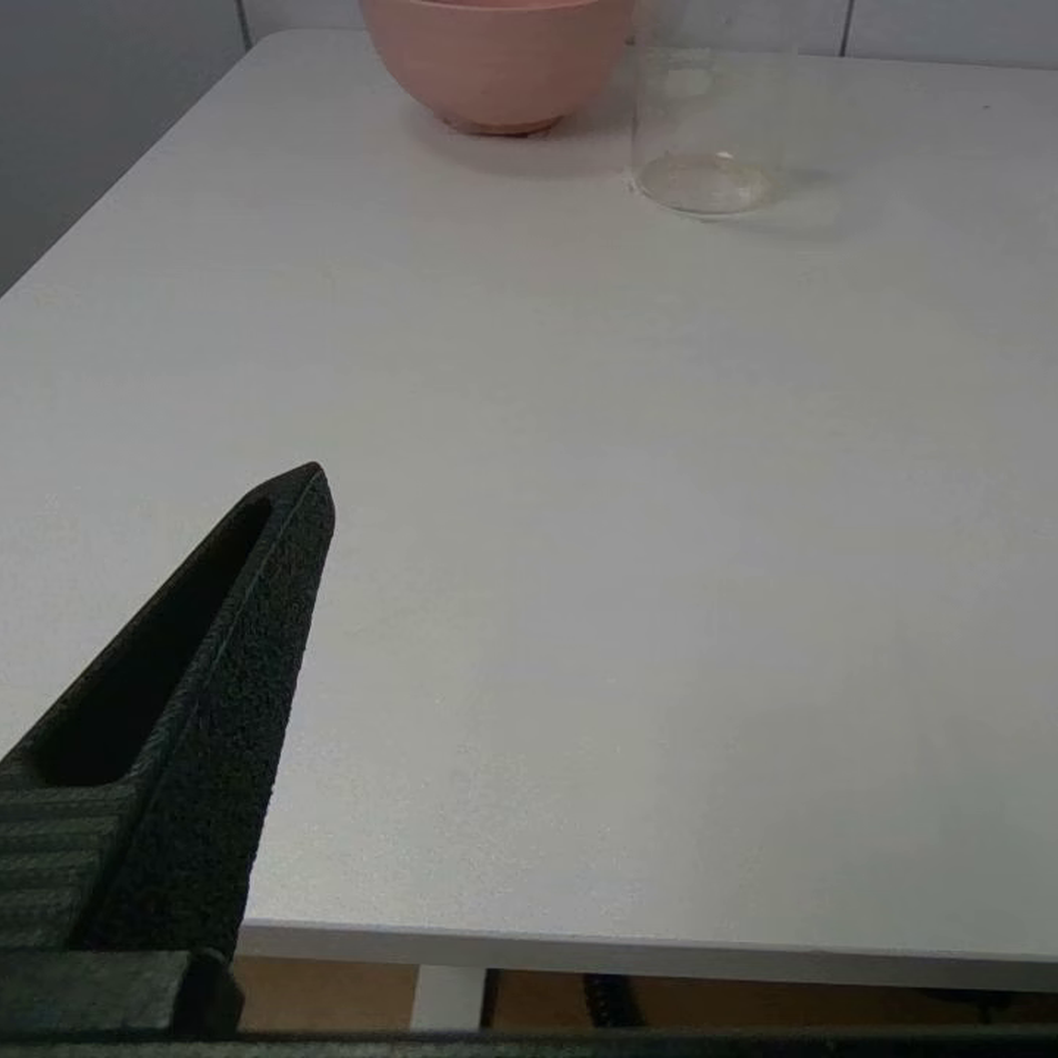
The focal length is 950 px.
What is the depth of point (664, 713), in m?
0.25
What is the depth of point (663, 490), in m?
0.32
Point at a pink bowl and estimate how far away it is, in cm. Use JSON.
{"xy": [504, 63], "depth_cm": 45.8}
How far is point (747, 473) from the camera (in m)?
0.32
